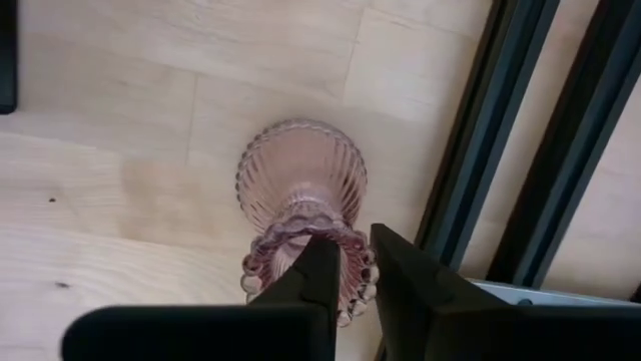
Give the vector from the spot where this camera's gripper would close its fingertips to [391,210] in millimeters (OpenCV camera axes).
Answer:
(26, -4, 66)

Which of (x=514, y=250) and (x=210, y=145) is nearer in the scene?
(x=210, y=145)

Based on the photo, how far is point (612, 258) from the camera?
0.19 m

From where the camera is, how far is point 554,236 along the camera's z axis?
0.17 m

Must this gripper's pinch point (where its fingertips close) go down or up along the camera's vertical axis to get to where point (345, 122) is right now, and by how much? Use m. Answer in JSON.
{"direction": "up", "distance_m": 0.047}

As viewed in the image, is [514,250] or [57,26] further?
[514,250]

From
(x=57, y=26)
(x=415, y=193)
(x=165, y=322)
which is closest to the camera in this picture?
(x=165, y=322)

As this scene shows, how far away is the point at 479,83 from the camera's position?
0.15 m

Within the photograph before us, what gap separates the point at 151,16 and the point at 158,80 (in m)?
0.03

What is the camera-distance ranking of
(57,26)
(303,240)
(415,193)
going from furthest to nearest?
(415,193), (57,26), (303,240)

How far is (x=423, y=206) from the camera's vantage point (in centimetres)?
17.6

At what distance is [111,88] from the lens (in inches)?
5.44

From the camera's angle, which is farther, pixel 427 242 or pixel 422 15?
pixel 427 242

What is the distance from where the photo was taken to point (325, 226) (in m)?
0.09

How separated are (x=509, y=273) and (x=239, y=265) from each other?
151 mm

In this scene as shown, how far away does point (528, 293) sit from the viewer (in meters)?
0.18

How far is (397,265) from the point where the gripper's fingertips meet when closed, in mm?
36

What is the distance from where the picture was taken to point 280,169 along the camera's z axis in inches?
5.56

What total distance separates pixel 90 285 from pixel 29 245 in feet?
0.11

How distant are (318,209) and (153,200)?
0.312ft

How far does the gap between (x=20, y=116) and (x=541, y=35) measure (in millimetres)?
232

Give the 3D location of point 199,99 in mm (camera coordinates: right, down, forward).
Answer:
(-55, -37, 144)

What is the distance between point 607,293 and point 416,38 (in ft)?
0.66

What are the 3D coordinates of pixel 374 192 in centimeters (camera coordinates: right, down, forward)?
(2.7, 0.5, 17.0)

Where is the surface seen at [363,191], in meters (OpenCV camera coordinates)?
(0.020, 0.004, 0.164)

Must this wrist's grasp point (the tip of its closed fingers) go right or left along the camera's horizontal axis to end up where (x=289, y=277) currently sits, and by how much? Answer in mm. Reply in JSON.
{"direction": "left", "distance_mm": 18}

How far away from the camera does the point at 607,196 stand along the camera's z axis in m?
0.18
